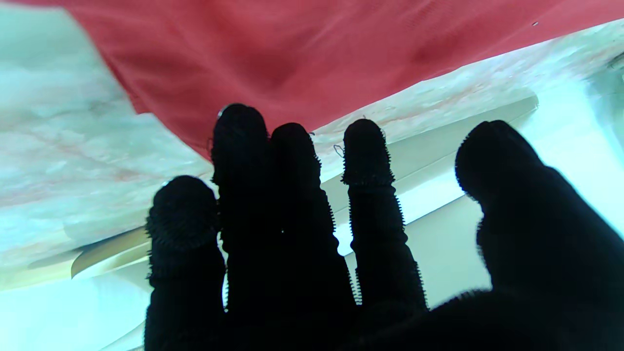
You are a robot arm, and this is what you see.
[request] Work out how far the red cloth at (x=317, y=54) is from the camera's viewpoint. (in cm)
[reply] Maybe 17.3 centimetres.
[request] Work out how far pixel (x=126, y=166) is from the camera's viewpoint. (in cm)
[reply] Maybe 23.8 centimetres.
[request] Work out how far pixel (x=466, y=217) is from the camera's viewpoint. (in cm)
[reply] Maybe 51.2 centimetres.
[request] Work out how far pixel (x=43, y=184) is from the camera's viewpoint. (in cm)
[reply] Maybe 21.8 centimetres.
